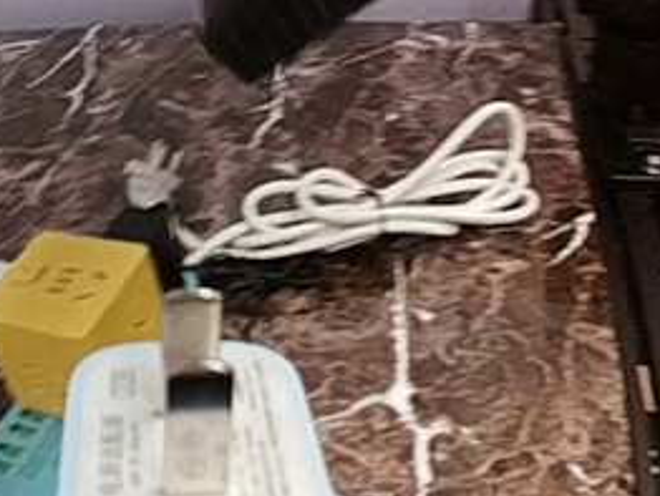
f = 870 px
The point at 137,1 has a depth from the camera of 82.7 cm.
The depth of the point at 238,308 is 46.9 cm.
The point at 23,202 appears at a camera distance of 55.2 cm.
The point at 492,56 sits 67.9 cm from the camera.
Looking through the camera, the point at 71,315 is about 33.6 cm away.
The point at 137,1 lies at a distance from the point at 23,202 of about 35.1 cm.
